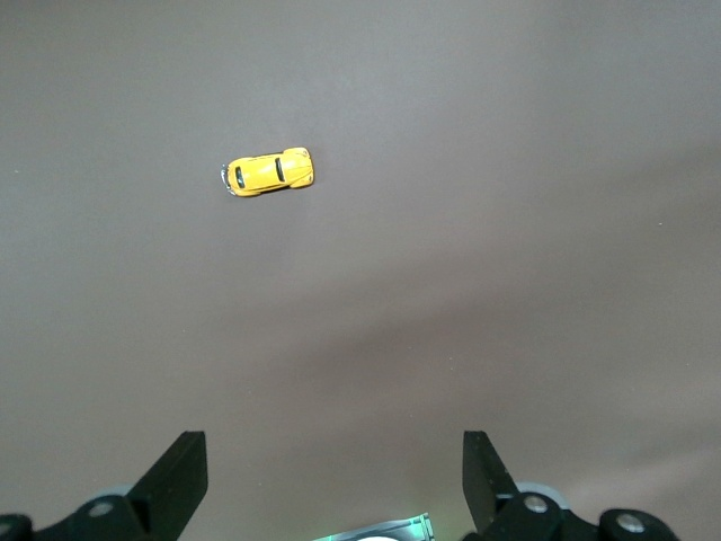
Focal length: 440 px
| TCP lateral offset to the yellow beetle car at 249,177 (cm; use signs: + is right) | -13.0 |
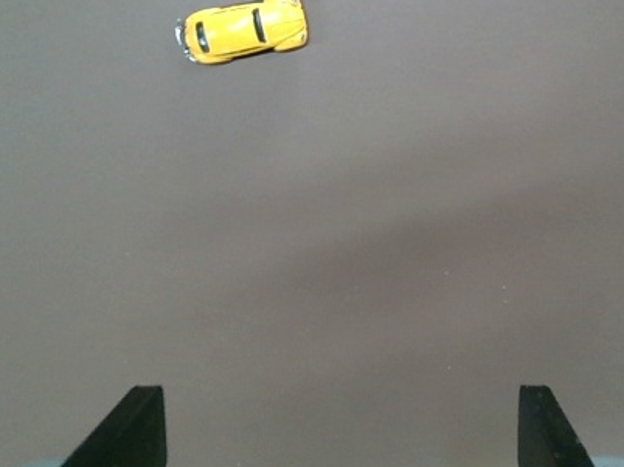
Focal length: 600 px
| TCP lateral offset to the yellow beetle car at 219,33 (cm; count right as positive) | -12.9 |
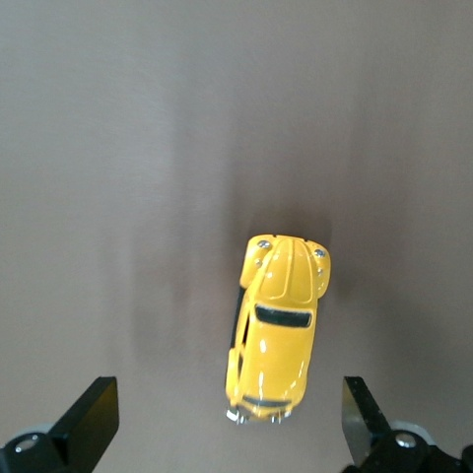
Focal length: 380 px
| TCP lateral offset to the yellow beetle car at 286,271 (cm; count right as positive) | 2.6 |
